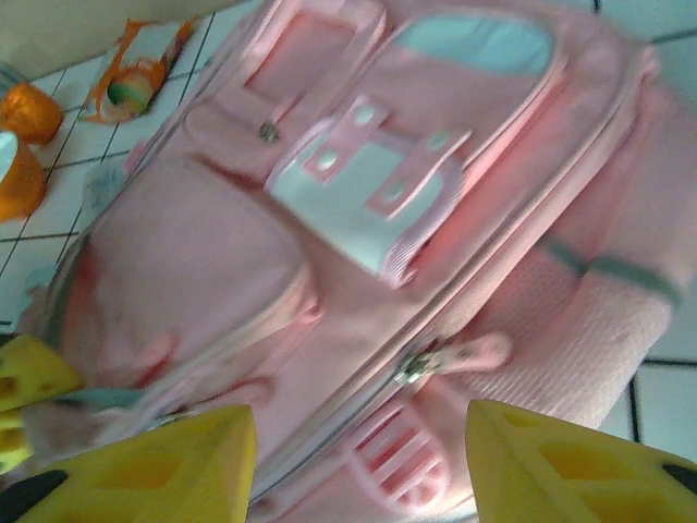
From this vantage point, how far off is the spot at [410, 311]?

Approx. 0.191m

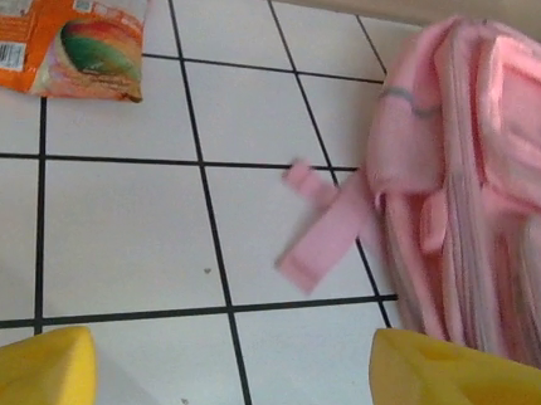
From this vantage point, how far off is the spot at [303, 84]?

Approx. 0.414m

